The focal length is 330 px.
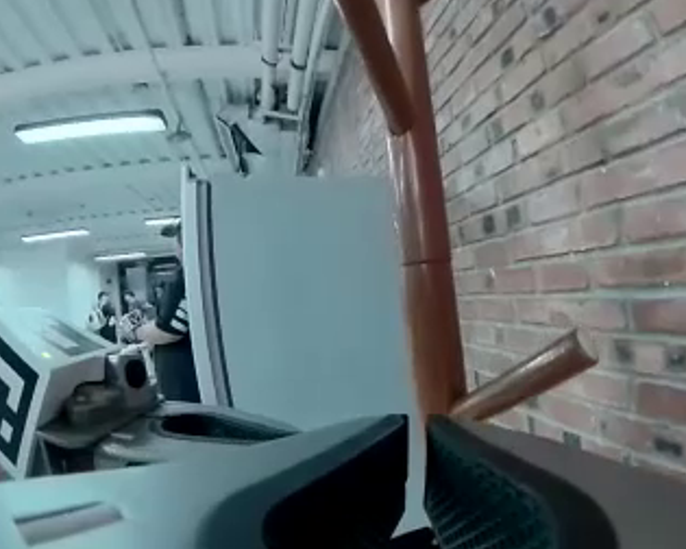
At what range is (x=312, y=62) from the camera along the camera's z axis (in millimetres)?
1663

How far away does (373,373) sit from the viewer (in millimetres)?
763

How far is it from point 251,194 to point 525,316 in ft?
2.05

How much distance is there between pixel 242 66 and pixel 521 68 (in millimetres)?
2141

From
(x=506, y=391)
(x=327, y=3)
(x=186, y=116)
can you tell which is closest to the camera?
(x=506, y=391)

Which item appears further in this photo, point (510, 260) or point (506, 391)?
point (510, 260)

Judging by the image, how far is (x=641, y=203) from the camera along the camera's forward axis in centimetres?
28.4

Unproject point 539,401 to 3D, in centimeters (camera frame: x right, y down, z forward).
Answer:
(35.0, 24.3, 50.8)

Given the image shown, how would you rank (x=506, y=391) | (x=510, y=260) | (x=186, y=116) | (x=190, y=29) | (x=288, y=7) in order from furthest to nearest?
(x=186, y=116) > (x=190, y=29) > (x=288, y=7) > (x=510, y=260) > (x=506, y=391)

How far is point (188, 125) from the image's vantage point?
9.966 feet

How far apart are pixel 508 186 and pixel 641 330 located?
0.34 m

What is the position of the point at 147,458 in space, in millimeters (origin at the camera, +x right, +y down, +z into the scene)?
(-92, 81, 134)

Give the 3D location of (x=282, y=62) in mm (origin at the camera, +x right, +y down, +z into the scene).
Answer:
(-410, -1237, 1768)

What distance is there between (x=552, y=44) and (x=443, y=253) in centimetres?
47.6

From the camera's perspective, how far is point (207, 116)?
2.92 meters

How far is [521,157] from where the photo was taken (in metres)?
0.49

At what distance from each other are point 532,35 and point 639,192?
1.090ft

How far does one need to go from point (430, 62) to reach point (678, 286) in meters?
0.79

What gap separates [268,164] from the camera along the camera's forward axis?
3.37m

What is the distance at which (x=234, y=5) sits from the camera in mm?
1656

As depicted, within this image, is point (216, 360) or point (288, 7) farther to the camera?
point (288, 7)

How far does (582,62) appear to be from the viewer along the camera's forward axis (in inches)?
12.84

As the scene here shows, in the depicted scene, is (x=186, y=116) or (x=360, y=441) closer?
(x=360, y=441)
